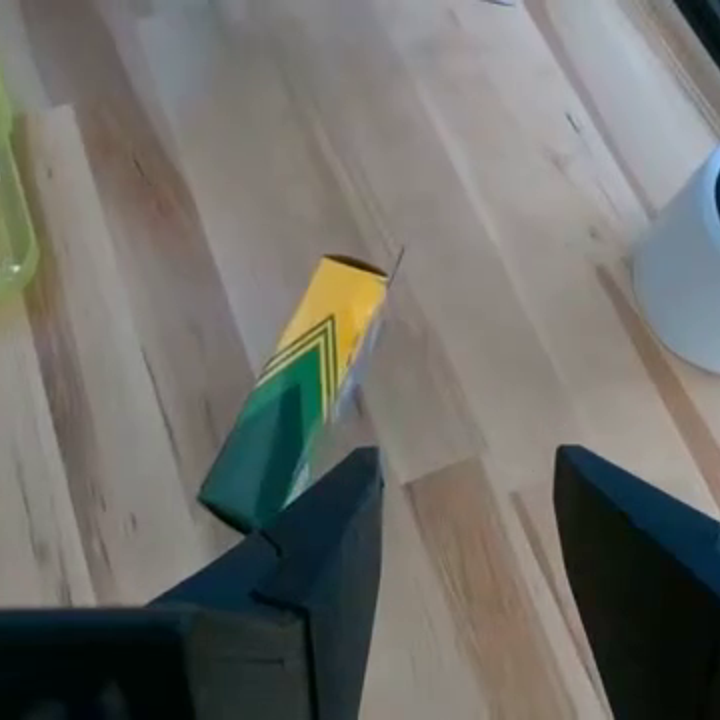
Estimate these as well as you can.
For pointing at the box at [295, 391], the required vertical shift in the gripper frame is down.
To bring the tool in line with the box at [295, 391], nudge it left.
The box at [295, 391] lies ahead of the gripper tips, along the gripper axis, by 10.5 cm.
